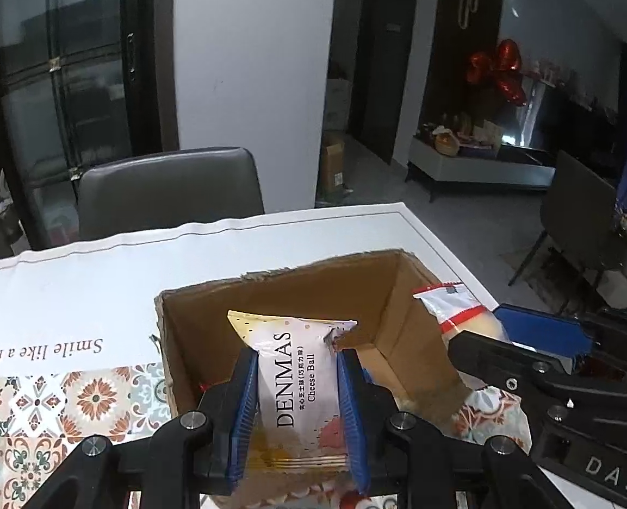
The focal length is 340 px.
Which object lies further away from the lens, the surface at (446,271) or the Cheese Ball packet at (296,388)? The surface at (446,271)
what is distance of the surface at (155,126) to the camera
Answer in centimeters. 118.3 cm
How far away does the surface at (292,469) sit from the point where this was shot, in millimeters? 108 mm
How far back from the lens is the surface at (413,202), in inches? 91.5 in
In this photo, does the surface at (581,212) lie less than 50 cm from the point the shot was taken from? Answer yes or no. No
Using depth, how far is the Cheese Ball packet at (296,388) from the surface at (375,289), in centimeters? 23.7 cm
